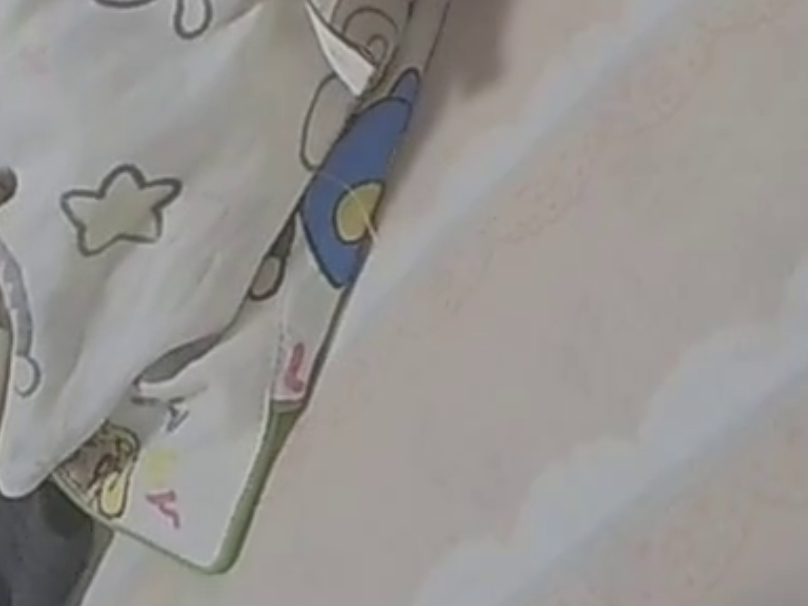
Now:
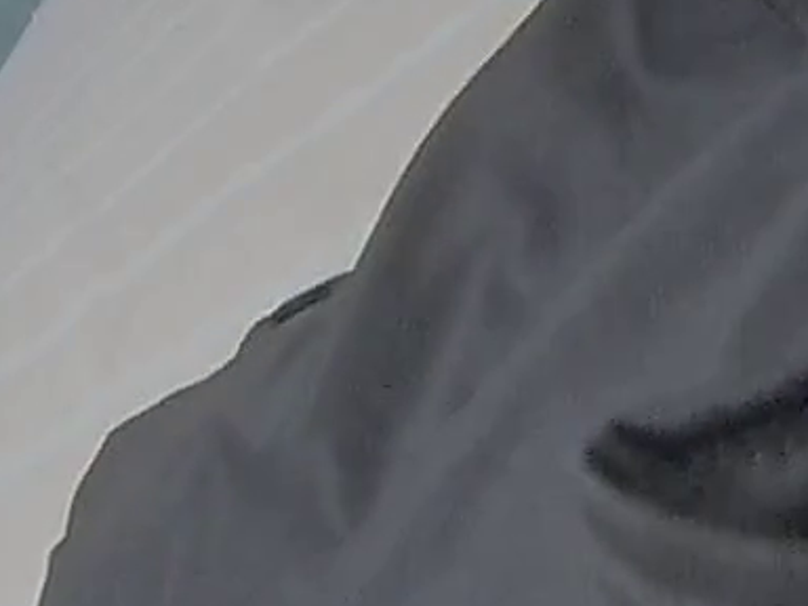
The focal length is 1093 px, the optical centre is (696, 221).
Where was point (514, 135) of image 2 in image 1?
out of view
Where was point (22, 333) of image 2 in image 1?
out of view
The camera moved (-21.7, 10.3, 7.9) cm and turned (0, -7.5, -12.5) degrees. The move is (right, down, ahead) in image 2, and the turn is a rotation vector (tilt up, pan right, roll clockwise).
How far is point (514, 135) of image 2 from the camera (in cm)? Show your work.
Match in image 1: out of view, so can't triangulate
Depth ≈ 22.6 cm
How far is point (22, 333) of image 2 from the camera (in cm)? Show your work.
Match in image 1: out of view, so can't triangulate
Depth ≈ 50.8 cm
